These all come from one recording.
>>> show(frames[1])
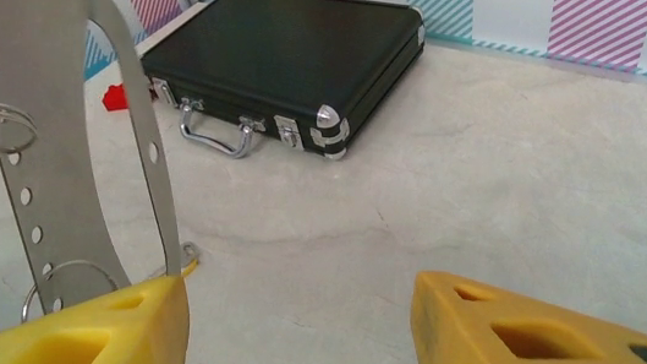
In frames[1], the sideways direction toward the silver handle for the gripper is left.
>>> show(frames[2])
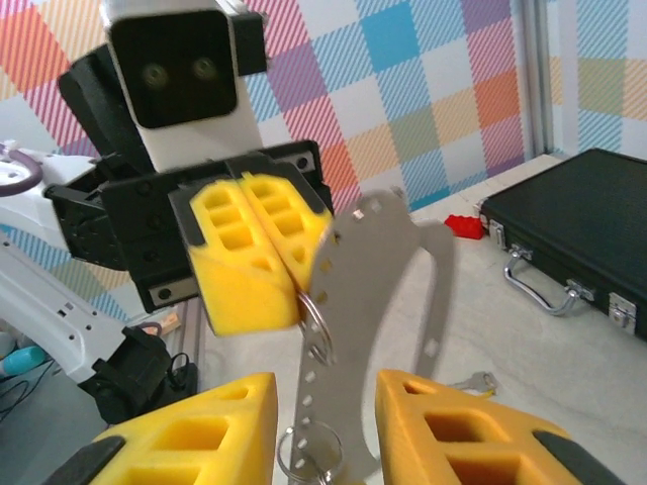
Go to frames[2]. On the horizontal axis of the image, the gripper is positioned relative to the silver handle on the left.
